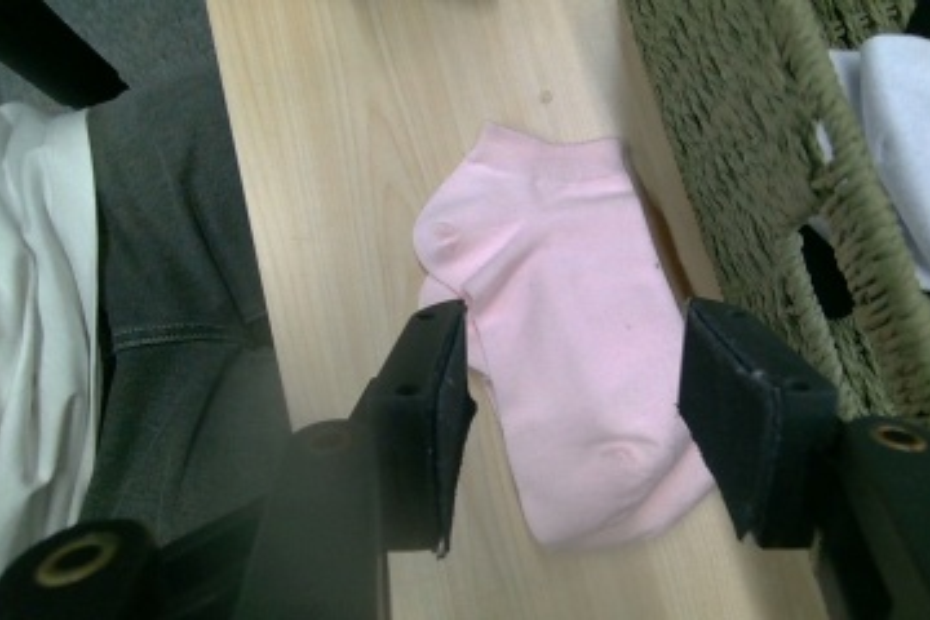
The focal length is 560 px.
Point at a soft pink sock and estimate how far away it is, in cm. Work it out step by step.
Position in the image: (533, 238)
Endpoints: (485, 126), (633, 537)
Span in the image = √((633 − 485)² + (537 − 126)²) = 437 px
Real span ≈ 18.1 cm
Depth = focal length × real span ÷ span in the image = 560 × 18.1 ÷ 437 = 23.2 cm
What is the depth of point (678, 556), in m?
0.218
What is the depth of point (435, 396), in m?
0.074
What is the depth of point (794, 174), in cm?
13.7
